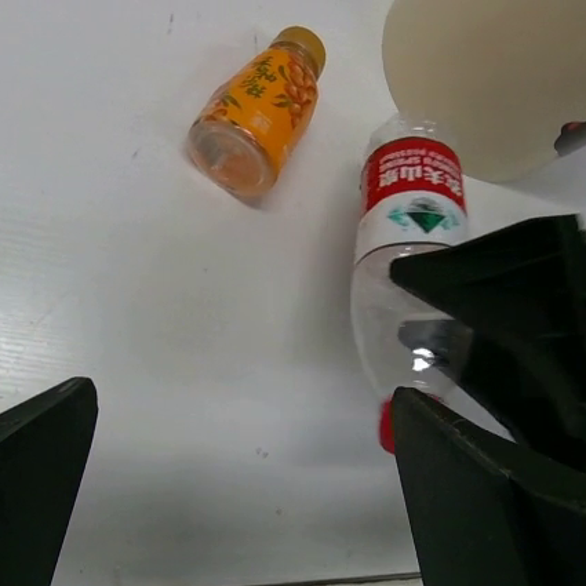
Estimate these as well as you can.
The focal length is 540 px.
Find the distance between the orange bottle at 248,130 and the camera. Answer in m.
0.31 m

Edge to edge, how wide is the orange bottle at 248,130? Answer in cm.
6 cm

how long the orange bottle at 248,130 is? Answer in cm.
12 cm

